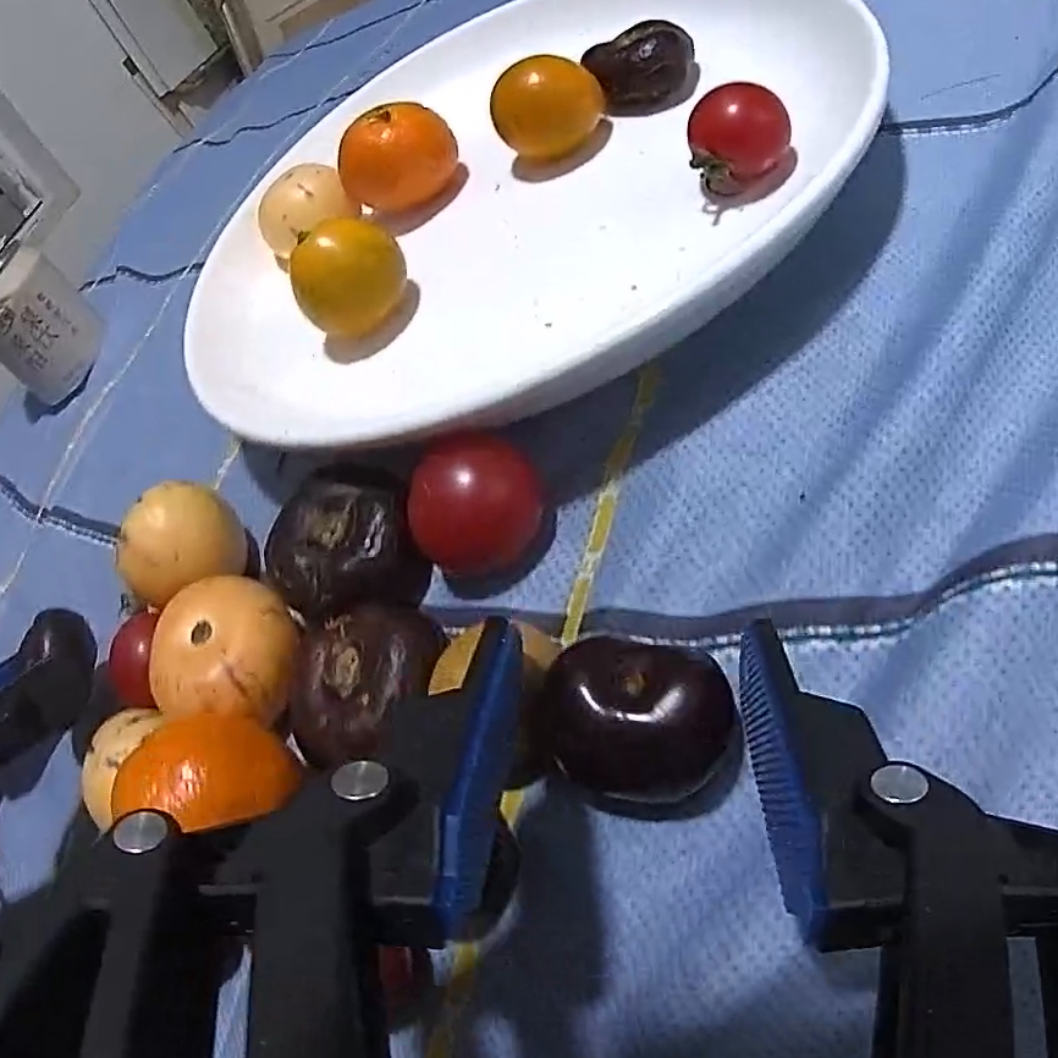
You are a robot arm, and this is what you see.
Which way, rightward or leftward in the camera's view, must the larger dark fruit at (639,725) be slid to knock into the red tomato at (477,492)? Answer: Leftward
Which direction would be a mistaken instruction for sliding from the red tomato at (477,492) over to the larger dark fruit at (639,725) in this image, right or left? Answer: Left
